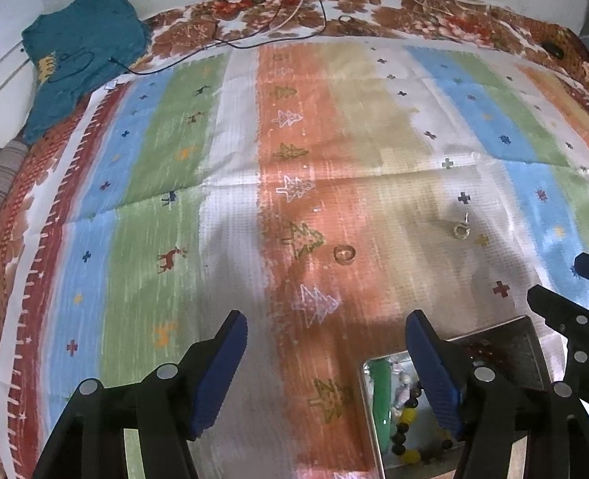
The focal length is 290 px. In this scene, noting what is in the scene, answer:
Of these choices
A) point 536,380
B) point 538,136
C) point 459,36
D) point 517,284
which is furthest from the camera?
point 459,36

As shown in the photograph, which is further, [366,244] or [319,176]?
[319,176]

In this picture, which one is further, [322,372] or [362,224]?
[362,224]

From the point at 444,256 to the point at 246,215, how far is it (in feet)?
0.68

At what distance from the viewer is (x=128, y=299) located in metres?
0.26

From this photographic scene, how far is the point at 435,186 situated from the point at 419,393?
0.23 meters

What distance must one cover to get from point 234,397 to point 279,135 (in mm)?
308

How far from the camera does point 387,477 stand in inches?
4.80

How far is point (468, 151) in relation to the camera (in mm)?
329

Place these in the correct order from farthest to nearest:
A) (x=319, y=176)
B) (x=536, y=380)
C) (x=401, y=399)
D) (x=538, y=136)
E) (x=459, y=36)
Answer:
(x=459, y=36)
(x=538, y=136)
(x=319, y=176)
(x=401, y=399)
(x=536, y=380)

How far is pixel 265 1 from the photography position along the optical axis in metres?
0.64

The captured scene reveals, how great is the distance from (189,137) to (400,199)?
295 mm

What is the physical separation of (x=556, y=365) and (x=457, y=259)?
16.1 centimetres

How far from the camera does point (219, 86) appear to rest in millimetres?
445

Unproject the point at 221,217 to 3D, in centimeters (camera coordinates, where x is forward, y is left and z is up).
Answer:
(30.2, 7.7, 2.3)

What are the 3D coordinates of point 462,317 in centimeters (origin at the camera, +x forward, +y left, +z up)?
(23.3, -15.6, -7.3)

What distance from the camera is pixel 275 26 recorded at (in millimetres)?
572

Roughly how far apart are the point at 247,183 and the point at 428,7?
2.642ft

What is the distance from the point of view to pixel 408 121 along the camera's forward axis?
0.37m

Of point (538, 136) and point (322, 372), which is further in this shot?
point (538, 136)

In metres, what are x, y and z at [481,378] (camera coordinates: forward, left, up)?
(0.066, -0.054, -0.042)

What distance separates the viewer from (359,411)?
0.20 m

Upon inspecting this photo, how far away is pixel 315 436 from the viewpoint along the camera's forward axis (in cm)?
18.7
